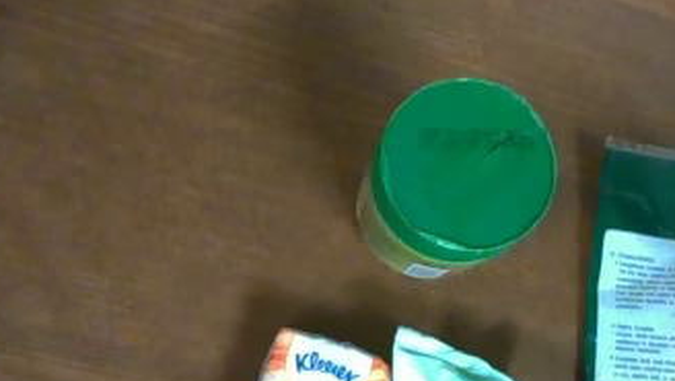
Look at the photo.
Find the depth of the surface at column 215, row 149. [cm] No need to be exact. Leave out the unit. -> 33
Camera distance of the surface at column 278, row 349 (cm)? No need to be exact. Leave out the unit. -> 28
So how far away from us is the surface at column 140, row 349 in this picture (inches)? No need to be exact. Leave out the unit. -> 12
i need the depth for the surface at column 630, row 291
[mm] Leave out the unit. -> 312
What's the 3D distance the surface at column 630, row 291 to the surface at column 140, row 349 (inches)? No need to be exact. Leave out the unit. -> 9
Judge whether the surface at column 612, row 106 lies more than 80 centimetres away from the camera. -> no
